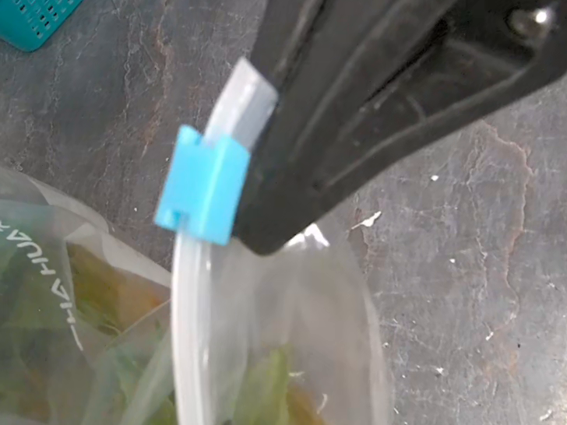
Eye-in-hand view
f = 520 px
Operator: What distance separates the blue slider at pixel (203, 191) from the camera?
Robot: 7.5cm.
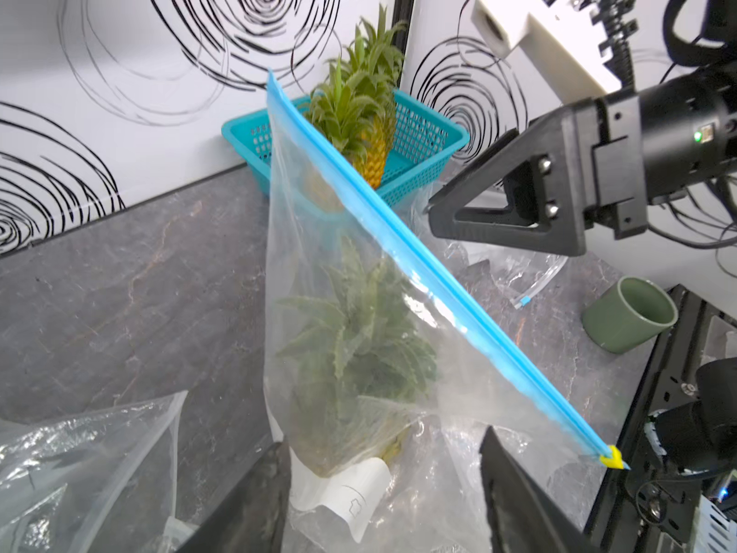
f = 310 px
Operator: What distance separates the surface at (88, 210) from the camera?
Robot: 50.2cm.
